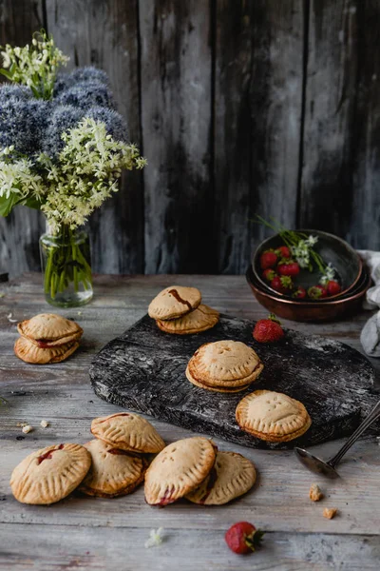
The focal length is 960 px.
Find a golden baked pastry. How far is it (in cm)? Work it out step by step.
Pixel: (49, 474)
Opposite edges: (12, 492), (89, 454)
Size in pixels = sqrt((89 - 12)^2 + (492 - 454)^2) = 86 px
Physical size: about 8.6 cm
Depth = focal length * physical size / size in pixels = 960 * 8.6 / 86 = 96.0 cm
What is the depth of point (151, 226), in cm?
146.1
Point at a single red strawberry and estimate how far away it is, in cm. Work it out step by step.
Pixel: (243, 538)
Opposite edges: (225, 539), (263, 534)
Size in pixels = sqrt((263 - 225)^2 + (539 - 534)^2) = 38 px
Physical size: about 3.6 cm
Depth = focal length * physical size / size in pixels = 960 * 3.6 / 38 = 90.9 cm
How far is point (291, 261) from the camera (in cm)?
131.7
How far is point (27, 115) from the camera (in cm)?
115.5
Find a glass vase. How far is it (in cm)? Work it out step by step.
Pixel: (66, 267)
Opposite edges: (63, 226), (69, 306)
Size in pixels = sqrt((69 - 63)^2 + (306 - 226)^2) = 80 px
Physical size: about 10.8 cm
Depth = focal length * physical size / size in pixels = 960 * 10.8 / 80 = 129.6 cm
